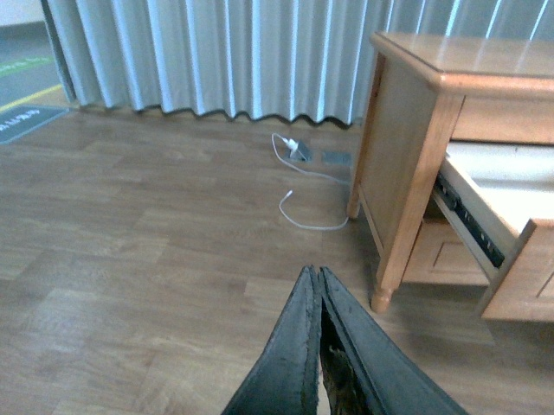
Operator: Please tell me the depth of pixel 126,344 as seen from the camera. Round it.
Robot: 2 feet
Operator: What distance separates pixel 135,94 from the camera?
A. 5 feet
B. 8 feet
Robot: A. 5 feet
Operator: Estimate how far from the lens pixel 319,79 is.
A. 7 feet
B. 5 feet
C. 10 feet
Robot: B. 5 feet
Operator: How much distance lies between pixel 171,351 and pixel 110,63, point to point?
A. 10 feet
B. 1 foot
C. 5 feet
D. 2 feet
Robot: C. 5 feet
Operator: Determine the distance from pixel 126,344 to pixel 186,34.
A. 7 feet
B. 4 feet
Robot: B. 4 feet
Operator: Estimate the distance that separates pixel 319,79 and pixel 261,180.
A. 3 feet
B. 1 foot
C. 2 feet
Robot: C. 2 feet
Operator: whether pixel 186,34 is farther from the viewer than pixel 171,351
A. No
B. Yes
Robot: B. Yes
